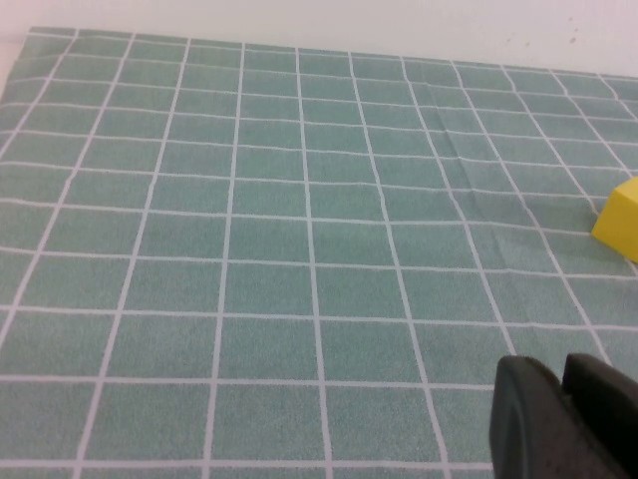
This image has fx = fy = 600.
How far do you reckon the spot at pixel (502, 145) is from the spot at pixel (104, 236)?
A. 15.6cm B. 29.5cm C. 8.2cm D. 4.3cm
B
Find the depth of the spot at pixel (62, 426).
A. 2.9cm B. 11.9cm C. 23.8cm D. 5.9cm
C
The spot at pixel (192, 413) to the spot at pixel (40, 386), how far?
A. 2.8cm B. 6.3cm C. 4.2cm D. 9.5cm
B
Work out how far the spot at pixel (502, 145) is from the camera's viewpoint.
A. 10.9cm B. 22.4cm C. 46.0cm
C
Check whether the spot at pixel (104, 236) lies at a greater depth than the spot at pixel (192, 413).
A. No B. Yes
B
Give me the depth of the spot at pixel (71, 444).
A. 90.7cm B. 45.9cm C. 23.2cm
C
